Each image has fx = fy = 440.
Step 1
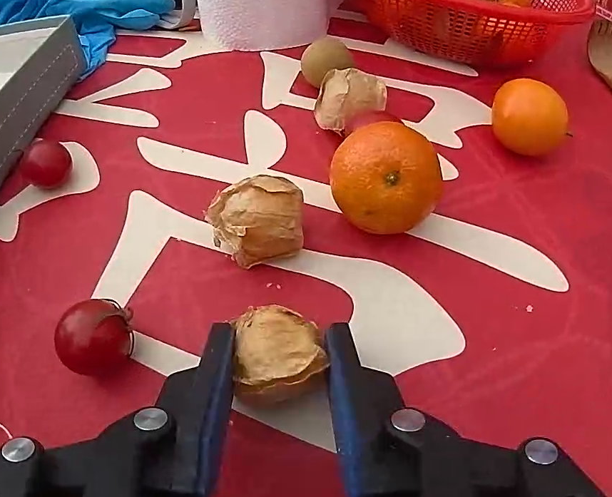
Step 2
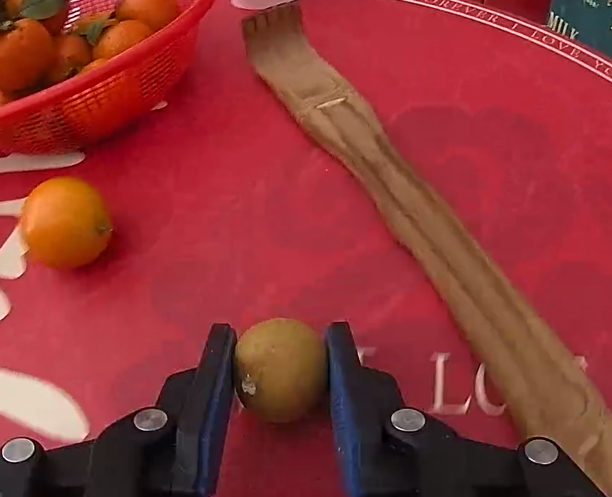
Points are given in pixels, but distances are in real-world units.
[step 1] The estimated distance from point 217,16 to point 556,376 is 233 mm.
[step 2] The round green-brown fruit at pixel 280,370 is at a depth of 102 mm.
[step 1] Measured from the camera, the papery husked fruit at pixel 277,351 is 107 mm away.
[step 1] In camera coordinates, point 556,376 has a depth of 123 mm.
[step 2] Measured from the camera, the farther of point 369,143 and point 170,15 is point 170,15.
